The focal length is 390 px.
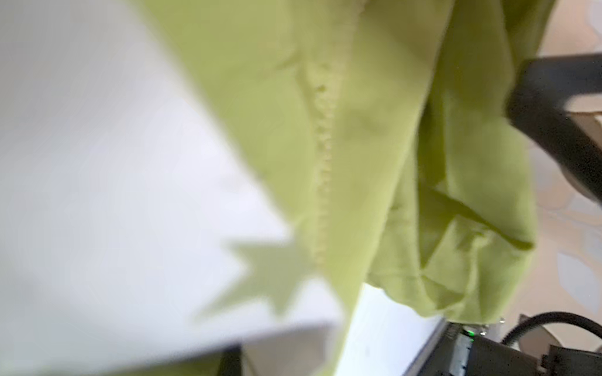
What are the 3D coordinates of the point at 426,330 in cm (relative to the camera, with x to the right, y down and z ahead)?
(9.7, 10.3, 34.5)

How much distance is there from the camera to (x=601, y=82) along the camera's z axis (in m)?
0.129

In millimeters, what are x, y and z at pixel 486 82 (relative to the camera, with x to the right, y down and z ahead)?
(91, -51, 203)

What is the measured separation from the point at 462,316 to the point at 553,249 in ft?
1.644

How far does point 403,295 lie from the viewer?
0.194 m

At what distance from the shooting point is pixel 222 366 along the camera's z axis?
0.084 meters

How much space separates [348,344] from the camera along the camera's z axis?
0.743 ft

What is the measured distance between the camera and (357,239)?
5.15 inches

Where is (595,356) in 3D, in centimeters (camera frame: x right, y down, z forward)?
(23.1, 12.1, 36.1)

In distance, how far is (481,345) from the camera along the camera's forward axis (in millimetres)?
398

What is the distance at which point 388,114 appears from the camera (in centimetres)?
12.6

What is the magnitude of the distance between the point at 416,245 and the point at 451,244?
25mm

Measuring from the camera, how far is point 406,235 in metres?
0.190

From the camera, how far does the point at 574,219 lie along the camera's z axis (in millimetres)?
612
